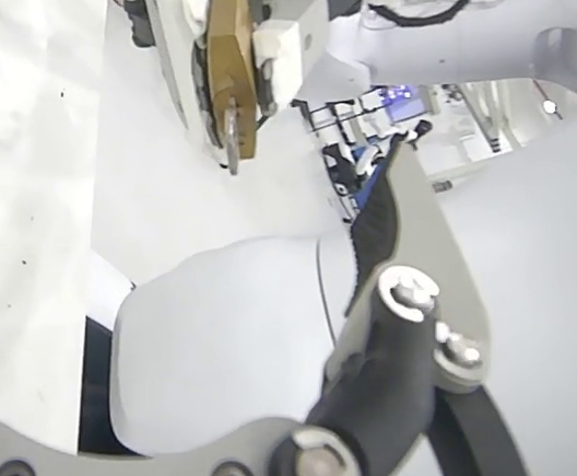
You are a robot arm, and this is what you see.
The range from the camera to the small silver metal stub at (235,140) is 15.6 cm.
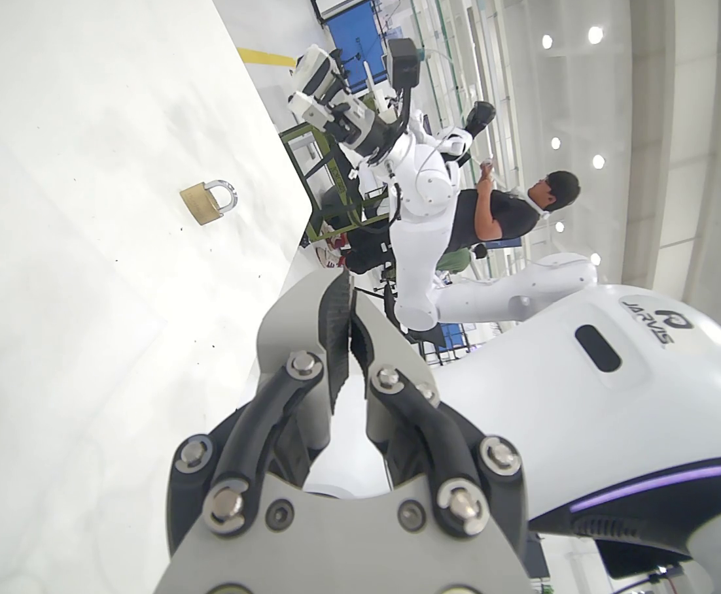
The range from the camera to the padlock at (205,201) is 36.0 cm.
